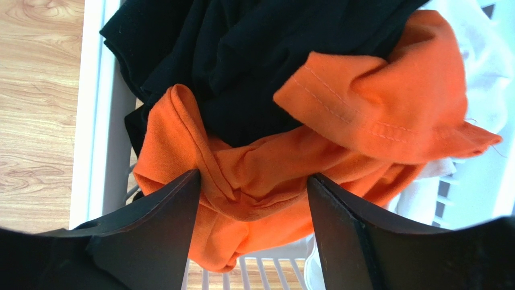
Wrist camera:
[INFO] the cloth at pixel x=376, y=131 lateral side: right
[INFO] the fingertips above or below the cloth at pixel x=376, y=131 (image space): below
